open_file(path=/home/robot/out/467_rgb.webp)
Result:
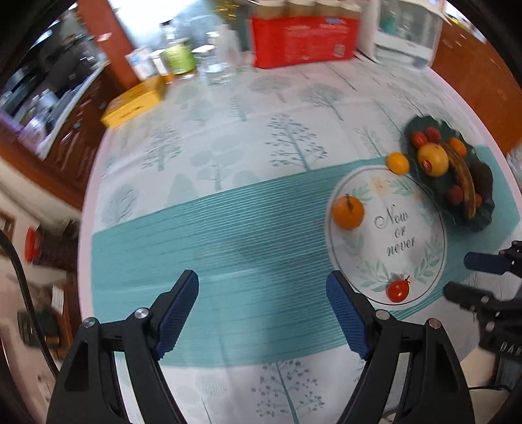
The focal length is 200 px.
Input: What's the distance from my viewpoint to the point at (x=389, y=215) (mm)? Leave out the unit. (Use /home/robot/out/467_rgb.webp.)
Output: 232
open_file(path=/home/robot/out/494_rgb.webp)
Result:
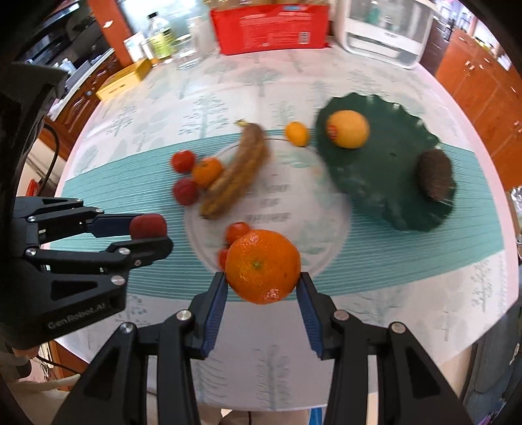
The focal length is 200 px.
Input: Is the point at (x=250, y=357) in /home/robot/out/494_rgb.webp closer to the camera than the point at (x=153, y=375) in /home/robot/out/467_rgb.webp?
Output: no
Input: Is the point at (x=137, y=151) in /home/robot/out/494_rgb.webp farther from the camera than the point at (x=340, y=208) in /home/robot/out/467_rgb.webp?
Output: yes
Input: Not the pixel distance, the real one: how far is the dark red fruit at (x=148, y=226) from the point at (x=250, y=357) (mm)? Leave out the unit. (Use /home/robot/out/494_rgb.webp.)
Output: 167
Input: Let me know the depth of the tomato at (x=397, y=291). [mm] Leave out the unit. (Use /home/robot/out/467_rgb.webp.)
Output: 180
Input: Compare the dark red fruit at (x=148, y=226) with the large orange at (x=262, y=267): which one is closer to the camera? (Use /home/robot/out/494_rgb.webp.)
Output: large orange
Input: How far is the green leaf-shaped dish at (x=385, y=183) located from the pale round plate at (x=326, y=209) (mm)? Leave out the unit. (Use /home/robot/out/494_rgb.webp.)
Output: 93
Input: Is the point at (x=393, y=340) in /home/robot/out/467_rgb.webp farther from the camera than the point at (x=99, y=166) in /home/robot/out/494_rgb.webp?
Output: no
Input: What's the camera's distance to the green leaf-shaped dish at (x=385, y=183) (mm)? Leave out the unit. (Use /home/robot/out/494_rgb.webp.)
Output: 222
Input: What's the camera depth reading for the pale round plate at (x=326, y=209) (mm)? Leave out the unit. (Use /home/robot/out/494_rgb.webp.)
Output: 227
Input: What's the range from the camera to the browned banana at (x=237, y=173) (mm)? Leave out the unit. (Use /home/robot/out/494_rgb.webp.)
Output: 215
